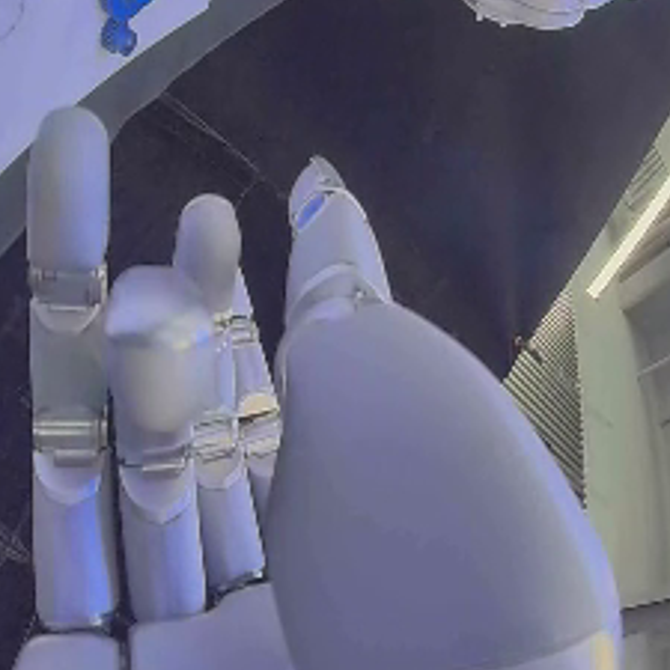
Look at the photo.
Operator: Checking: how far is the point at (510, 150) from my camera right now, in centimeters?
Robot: 102.6 cm
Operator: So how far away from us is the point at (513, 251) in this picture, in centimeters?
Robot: 117.8 cm
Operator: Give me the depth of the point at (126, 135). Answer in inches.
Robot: 30.7 in
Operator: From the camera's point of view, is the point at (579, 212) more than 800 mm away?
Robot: Yes
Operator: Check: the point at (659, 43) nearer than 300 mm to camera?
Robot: No
